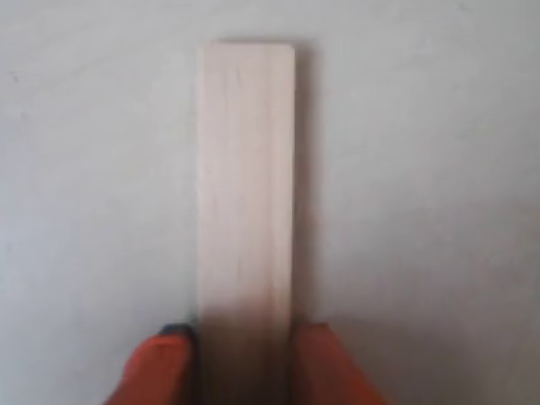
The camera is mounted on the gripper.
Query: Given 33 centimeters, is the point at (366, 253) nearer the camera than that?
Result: Yes
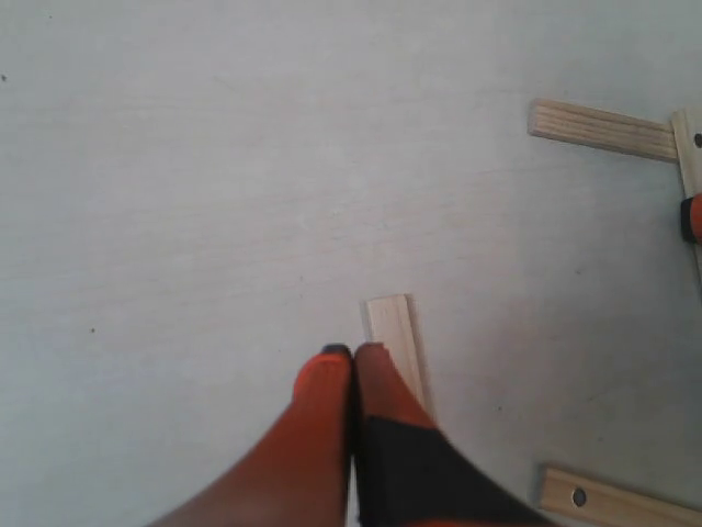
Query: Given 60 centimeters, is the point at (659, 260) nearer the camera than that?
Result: Yes
